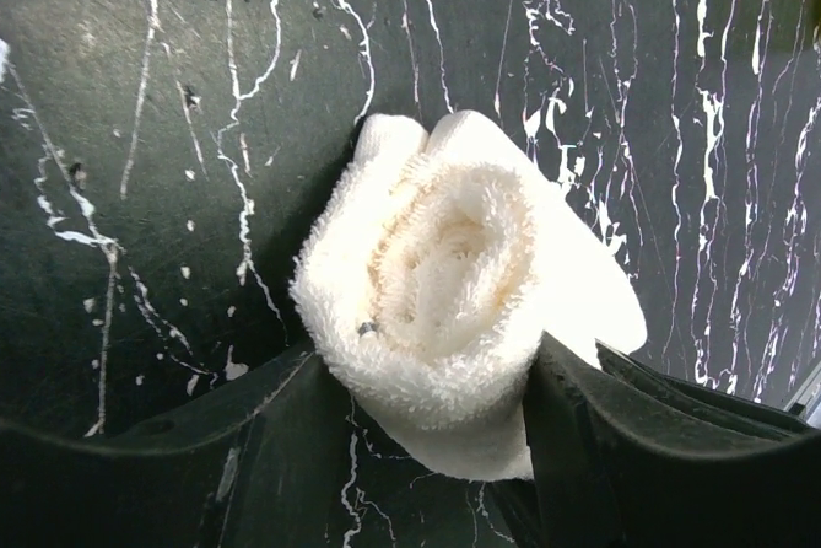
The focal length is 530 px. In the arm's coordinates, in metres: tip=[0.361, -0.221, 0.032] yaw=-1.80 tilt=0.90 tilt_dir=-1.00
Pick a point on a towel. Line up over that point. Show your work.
Towel: at (453, 263)
Spot straight below the gripper: (392, 312)
Gap right in the image ≈ -0.007 m, after correcting for the viewing angle (in raw pixels, the point is right of the landing spot)
Gap up in the image ≈ 0.024 m
Image right, in the arm's axes = (cos(yaw), sin(yaw)) = (cos(-1.80), sin(-1.80)) = (-0.227, -0.974)
Image up, in the arm's axes = (-sin(yaw), cos(yaw)) = (0.974, -0.227)
Move = gap right × image right + gap up × image up = -0.007 × (-0.227, -0.974) + 0.024 × (0.974, -0.227) = (0.025, 0.001) m
Goal = tip + move = (0.361, -0.221) + (0.025, 0.001) = (0.386, -0.220) m
Distance to move = √(0.025² + 0.001²) = 0.025 m
Lined up before moving (within 0.02 m)? 0.025 ≥ 0.02, so no
